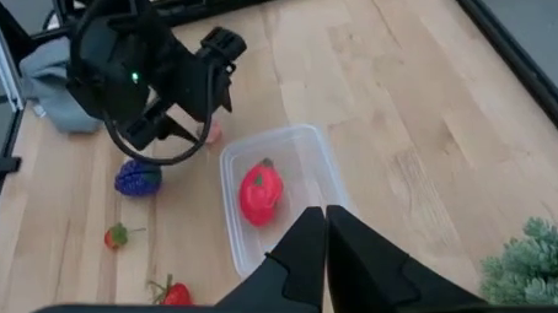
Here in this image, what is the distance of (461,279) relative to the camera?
1.259 feet

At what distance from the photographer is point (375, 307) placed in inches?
2.47

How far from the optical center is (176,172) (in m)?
0.523

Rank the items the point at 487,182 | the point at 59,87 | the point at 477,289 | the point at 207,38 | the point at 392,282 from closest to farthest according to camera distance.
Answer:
the point at 392,282
the point at 477,289
the point at 487,182
the point at 207,38
the point at 59,87

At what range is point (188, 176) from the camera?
516mm

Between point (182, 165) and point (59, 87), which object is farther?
point (59, 87)

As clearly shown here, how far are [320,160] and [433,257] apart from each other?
16.9cm

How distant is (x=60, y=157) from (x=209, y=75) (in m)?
0.309

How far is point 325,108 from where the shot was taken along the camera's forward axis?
1.769 ft

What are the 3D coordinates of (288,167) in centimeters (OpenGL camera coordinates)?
(1.1, -1.4, -49.4)

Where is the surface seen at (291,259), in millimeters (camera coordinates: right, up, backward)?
(2, -19, -72)

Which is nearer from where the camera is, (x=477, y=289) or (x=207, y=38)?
(x=477, y=289)

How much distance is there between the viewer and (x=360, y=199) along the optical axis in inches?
17.81

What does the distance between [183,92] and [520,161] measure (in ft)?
1.251

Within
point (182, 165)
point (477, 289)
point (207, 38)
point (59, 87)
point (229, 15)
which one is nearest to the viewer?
point (477, 289)

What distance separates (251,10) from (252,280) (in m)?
0.695

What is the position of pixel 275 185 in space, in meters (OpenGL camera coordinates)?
(-0.003, -0.032, -0.436)

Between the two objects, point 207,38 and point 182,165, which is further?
point 182,165

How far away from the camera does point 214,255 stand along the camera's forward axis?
44.6 centimetres

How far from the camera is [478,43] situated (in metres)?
0.553

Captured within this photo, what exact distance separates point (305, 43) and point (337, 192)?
282 mm

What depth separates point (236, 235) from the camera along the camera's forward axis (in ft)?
1.333

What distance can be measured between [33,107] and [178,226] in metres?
0.375
